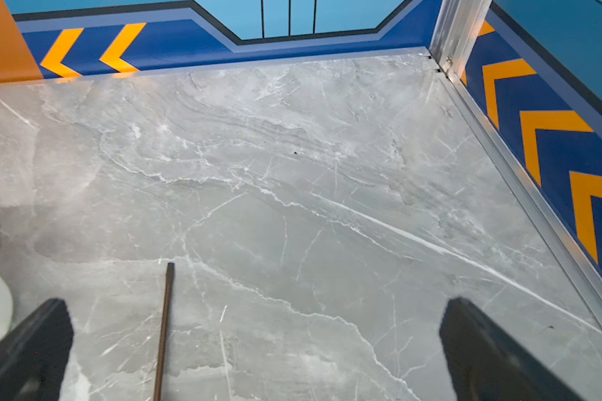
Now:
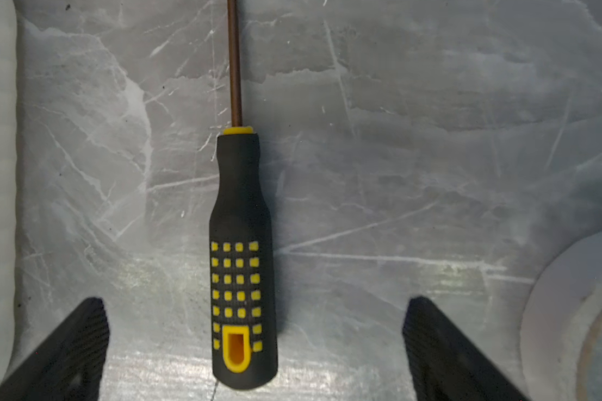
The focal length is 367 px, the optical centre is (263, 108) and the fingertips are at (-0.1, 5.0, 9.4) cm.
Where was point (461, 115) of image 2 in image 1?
[299, 399]
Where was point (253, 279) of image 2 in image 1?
out of view
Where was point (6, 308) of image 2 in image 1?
out of view
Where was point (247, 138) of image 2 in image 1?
out of view
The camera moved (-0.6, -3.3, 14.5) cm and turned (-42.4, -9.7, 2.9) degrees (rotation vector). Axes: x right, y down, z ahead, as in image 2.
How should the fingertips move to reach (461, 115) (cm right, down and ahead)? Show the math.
Match in image 1: (299, 399)
Lens distortion: small
With the camera's turn undone = (299, 399) rotated by (42.4, 9.7, -2.9) degrees = (357, 82)
Disparity in x = 357 - 461 = -104 px
Pixels from centre = 357 - 263 = 94 px
Depth = (focal length × move right - pixels from centre × move ahead) / disparity = (367 × (-0.6) - 94 × 14.5) / (-104) = (-220.2 - 1363) / (-104) = -1583.2 / (-104) = 15.2 cm
Right of the camera = (x - centre x) × depth / focal length = (461 - 263) × 15.2 / 367 = 8.2 cm
Down from the camera = (y - centre y) × depth / focal length = (115 - 108) × 15.2 / 367 = 0.3 cm
From the fingertips = (right, down, depth) - fingertips = (8.2, 0.3, 15.2) - (-0.1, 5.0, 9.4) = (8.3, -4.7, 5.8) cm
Would closing now pinch that exact spot? no
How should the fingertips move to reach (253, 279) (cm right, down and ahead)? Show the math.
Match in image 1: out of view, so can't triangulate
Depth by eye ≈ 14.1 cm
Right of the camera ≈ -0.4 cm
Down from the camera ≈ 6.1 cm
From the fingertips = (right, down, depth) - fingertips = (-0.4, 6.1, 14.1) - (-0.1, 5.0, 9.4) = (-0.3, 1.1, 4.7) cm
Would closing now pinch that exact spot? no
